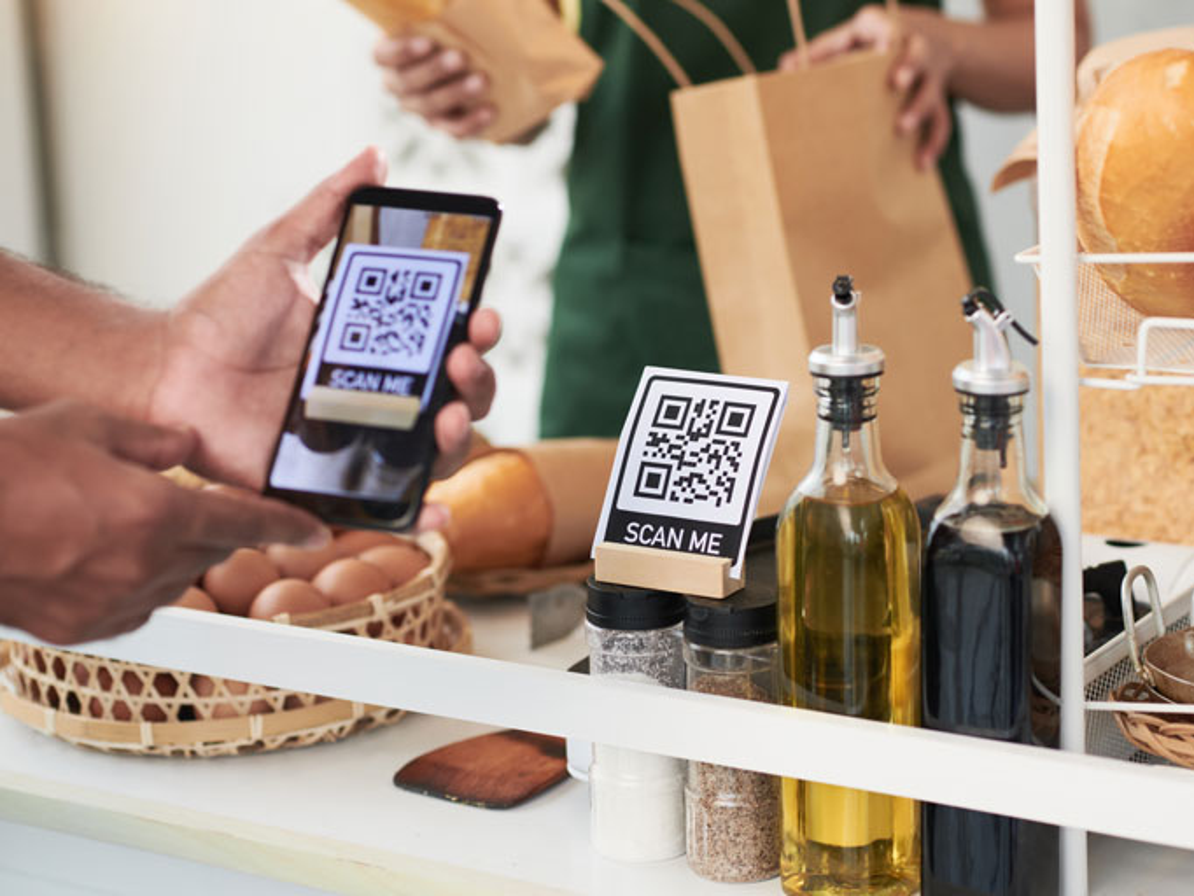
Based on the photo, the length of the small glass jar with black lid seen at (718, 788) is estimated at 14.5 cm.
The real-world width of the small glass jar with black lid seen at (718, 788) is close to 4.9 cm.
The smartphone seen at (382, 356) is approximately 7.2 cm in width.
The overall length of the smartphone seen at (382, 356) works out to 16.4 cm.
The small glass jar with black lid seen at (718, 788) and the cardboard sign stand seen at (666, 569) are 10.5 cm apart.
The longest side of the cardboard sign stand seen at (666, 569) is approximately 7.1 cm.
